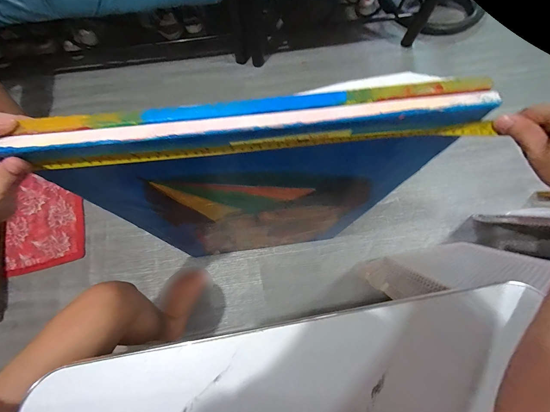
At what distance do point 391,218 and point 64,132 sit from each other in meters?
0.943

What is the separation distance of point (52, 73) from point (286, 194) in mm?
1170

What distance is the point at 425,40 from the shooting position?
3.878ft

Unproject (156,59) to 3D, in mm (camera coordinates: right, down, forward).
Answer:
(-494, -609, 1060)

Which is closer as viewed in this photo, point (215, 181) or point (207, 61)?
point (215, 181)

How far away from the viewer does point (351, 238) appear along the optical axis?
3.008 ft

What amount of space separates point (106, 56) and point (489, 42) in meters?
1.611

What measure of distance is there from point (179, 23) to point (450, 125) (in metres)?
1.108

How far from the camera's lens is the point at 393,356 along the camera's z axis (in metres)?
0.232

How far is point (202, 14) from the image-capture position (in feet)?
3.279

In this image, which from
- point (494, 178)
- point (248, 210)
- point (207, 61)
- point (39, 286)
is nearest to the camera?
point (248, 210)

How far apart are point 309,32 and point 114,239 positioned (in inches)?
42.96

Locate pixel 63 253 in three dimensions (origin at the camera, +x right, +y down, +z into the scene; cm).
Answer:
(-72.3, 16.3, 85.6)

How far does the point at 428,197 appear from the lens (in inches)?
37.84

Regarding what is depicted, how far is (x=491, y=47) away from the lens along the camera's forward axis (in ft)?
3.763

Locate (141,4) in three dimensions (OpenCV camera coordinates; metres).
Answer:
(-0.413, -0.622, 0.789)

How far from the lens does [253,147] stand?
27.8cm

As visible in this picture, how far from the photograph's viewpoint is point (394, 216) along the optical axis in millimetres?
946

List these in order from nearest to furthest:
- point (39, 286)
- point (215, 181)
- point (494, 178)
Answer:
1. point (215, 181)
2. point (39, 286)
3. point (494, 178)

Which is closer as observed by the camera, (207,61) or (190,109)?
(190,109)

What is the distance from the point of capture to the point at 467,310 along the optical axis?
24.8cm

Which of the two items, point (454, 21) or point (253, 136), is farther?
point (454, 21)

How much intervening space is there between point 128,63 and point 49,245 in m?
0.766
